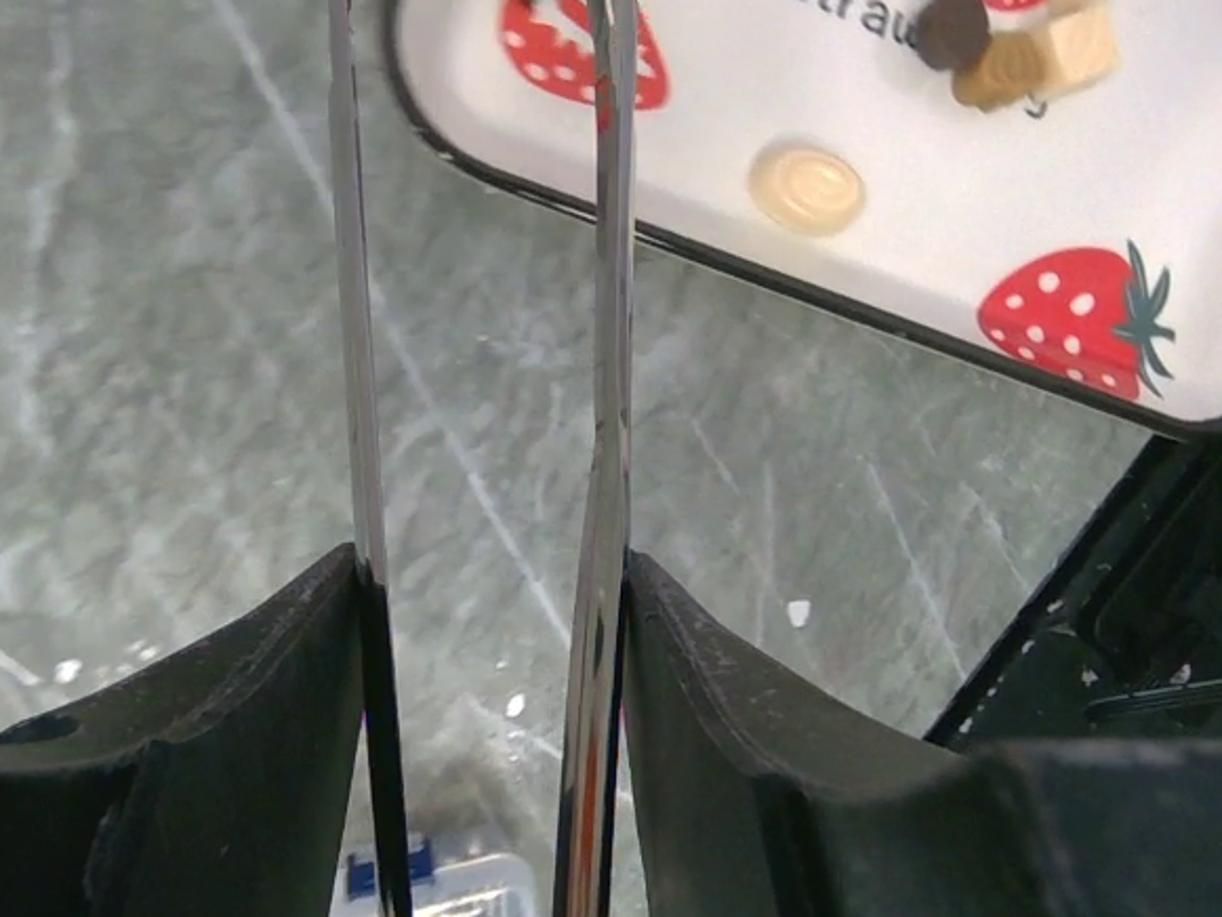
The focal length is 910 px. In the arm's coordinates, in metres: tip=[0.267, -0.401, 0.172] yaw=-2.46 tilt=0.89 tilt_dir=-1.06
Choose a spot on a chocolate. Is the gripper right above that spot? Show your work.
Chocolate: at (953, 19)
Spot straight below the gripper: (420, 509)
Error right in the picture: about 0.174 m
Error up in the picture: about 0.168 m
Picture right, in the arm's axes = (cos(yaw), sin(yaw)) = (cos(-2.46), sin(-2.46)) = (-0.777, -0.630)
Picture up, in the arm's axes = (-sin(yaw), cos(yaw)) = (0.630, -0.777)
Move = error right * picture right + error up * picture up = 0.174 * (-0.777, -0.630) + 0.168 * (0.630, -0.777) = (-0.029, -0.240) m
Target = tip + move = (0.267, -0.401) + (-0.029, -0.240) = (0.238, -0.641) m
Distance to move = sqrt((-0.029)^2 + (-0.240)^2) = 0.242 m
Lined up (within 0.02 m)? 0.242 >= 0.02, so no
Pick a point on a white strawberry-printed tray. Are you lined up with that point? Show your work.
White strawberry-printed tray: at (1090, 236)
Spot straight below the gripper: (420, 509)
Error right in the picture: about 0.242 m
Error up in the picture: about 0.102 m
Picture right, in the arm's axes = (cos(yaw), sin(yaw)) = (cos(-2.46), sin(-2.46)) = (-0.777, -0.630)
Picture up, in the arm's axes = (-sin(yaw), cos(yaw)) = (0.630, -0.777)
Move = error right * picture right + error up * picture up = 0.242 * (-0.777, -0.630) + 0.102 * (0.630, -0.777) = (-0.124, -0.232) m
Target = tip + move = (0.267, -0.401) + (-0.124, -0.232) = (0.143, -0.633) m
Distance to move = sqrt((-0.124)^2 + (-0.232)^2) = 0.263 m
Lined up (within 0.02 m)? 0.263 >= 0.02, so no
